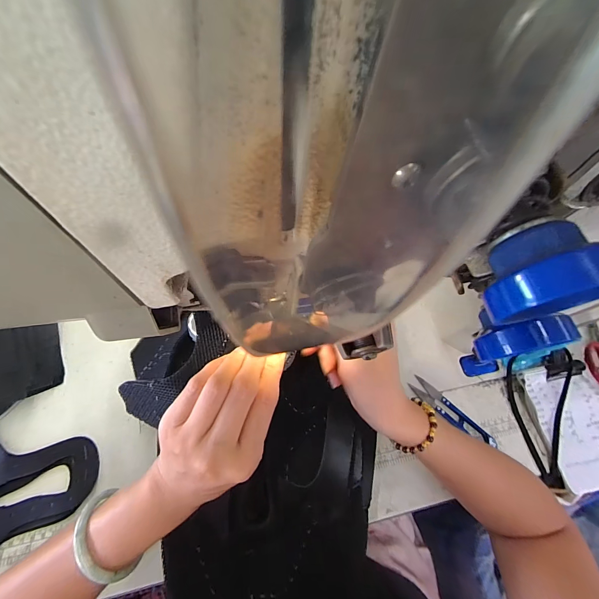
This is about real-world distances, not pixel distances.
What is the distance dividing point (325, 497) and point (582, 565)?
0.22 meters

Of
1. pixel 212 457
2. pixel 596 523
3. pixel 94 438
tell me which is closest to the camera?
pixel 212 457

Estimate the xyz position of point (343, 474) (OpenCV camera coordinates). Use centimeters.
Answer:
(4.4, 17.8, 31.2)

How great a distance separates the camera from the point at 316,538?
28.7cm

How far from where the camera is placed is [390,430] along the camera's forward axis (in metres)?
0.23

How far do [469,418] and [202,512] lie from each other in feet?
1.08

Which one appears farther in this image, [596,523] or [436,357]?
[596,523]

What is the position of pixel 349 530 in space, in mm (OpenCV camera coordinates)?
(48, 222, 295)

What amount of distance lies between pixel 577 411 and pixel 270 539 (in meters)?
0.41

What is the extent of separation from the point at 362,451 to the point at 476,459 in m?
0.11

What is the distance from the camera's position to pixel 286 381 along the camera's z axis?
0.34 metres

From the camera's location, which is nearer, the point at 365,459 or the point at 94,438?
the point at 365,459

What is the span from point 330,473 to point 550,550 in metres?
0.20

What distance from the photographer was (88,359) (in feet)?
1.38

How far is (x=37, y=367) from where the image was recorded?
1.236 ft

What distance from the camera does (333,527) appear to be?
293mm

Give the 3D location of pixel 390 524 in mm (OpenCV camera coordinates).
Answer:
(143, 355, 484)

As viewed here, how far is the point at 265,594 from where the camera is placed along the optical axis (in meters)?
0.27

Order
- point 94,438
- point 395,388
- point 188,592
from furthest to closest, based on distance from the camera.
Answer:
point 94,438
point 188,592
point 395,388

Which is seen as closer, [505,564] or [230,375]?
[230,375]

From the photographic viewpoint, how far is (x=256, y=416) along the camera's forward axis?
18.5 centimetres

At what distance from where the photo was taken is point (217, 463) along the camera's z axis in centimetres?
17.5

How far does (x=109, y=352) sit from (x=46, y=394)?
86mm
